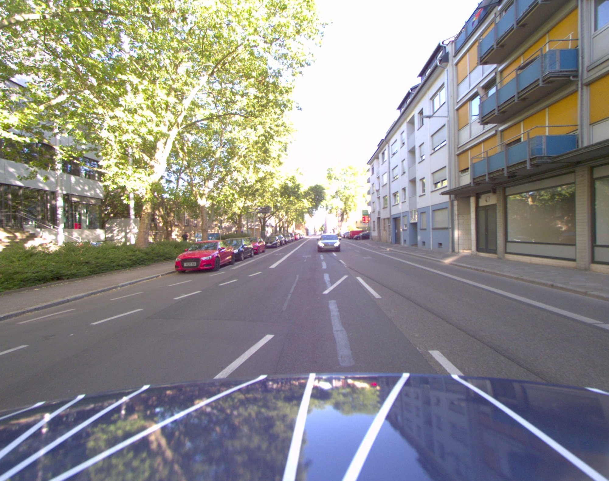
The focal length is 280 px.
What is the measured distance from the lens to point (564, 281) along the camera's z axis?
26.0ft

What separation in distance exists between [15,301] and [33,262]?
2767mm

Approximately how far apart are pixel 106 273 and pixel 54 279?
2277 millimetres

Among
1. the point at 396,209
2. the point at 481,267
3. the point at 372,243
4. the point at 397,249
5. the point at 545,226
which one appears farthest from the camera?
the point at 372,243

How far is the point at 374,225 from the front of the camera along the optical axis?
42.3m

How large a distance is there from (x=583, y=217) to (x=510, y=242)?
390cm

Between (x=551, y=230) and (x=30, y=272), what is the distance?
20.4 m

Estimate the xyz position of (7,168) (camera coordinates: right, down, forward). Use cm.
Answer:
(-2065, -507, 1993)

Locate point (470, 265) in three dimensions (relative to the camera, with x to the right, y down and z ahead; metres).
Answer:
(7.52, 1.12, 12.20)

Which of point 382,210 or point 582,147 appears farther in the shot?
point 382,210

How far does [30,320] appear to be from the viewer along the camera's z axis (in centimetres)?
650

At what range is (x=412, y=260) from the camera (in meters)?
15.9

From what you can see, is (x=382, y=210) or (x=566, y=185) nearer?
(x=566, y=185)

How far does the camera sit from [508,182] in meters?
11.6

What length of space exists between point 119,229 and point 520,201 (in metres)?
42.8

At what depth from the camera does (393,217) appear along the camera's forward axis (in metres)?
31.5

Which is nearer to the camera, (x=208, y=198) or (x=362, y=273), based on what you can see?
(x=362, y=273)

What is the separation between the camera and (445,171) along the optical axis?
719 inches

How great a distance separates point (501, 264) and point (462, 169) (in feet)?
22.1

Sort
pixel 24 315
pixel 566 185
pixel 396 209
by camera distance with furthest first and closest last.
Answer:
pixel 396 209 > pixel 566 185 > pixel 24 315

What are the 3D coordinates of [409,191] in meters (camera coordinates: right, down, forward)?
(9.97, -4.64, 25.65)

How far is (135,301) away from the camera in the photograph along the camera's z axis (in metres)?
7.82

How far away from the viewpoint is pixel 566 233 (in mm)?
12337
